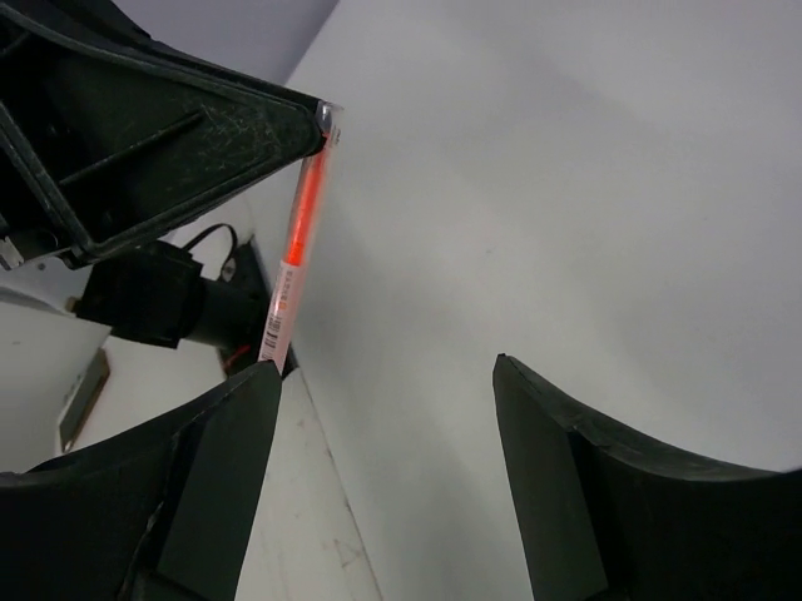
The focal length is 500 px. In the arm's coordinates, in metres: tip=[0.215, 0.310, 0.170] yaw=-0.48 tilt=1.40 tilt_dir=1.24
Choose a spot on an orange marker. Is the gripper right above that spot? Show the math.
Orange marker: at (310, 190)
Going straight down, the gripper lands at: (585, 436)
Error right in the picture ≈ -0.006 m
Error up in the picture ≈ 0.053 m
Picture right, in the arm's axes = (cos(yaw), sin(yaw)) = (cos(-0.48), sin(-0.48)) = (0.887, -0.462)
Picture up, in the arm's axes = (-sin(yaw), cos(yaw)) = (0.462, 0.887)
Move = error right · picture right + error up · picture up = -0.006 · (0.887, -0.462) + 0.053 · (0.462, 0.887) = (0.019, 0.050) m
Goal = tip + move = (0.215, 0.310) + (0.019, 0.050) = (0.234, 0.360) m
Length of the move = √(0.019² + 0.050²) = 0.053 m
Lined up (within 0.02 m)? 0.053 ≥ 0.02, so no
